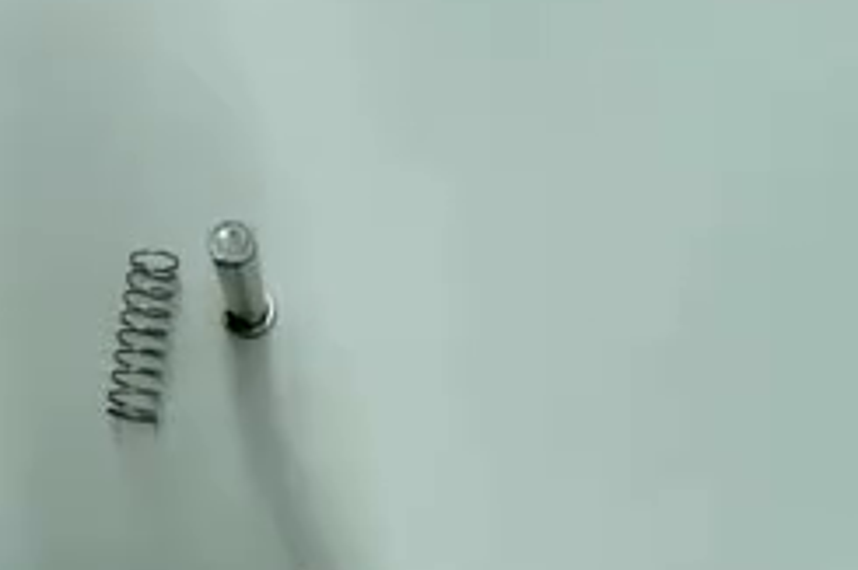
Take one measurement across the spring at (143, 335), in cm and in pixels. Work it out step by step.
Real span ≈ 5.6 cm
Edges: (131, 422), (156, 249)
Span in pixels = √((156 - 131)² + (422 - 249)²) = 175 px
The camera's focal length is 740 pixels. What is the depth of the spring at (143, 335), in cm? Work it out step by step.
Distance from the camera = focal length · real span / span in pixels = 740 · 5.6 / 175 = 23.7 cm
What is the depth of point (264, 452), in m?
0.215
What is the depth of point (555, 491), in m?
0.215
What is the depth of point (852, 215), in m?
0.252
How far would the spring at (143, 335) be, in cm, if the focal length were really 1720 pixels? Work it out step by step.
Distance from the camera = focal length · real span / span in pixels = 1720 · 5.6 / 175 = 55.0 cm
